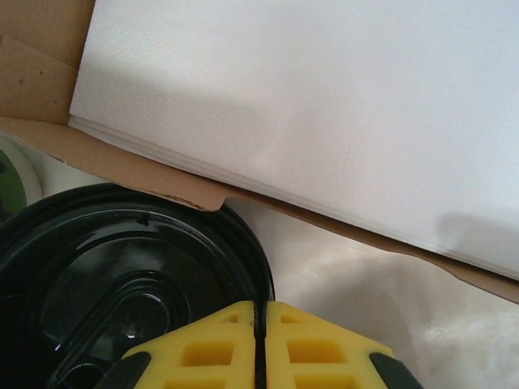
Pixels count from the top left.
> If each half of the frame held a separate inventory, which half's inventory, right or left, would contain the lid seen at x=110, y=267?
left
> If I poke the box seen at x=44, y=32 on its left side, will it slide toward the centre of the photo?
yes
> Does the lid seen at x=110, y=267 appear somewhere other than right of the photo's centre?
yes
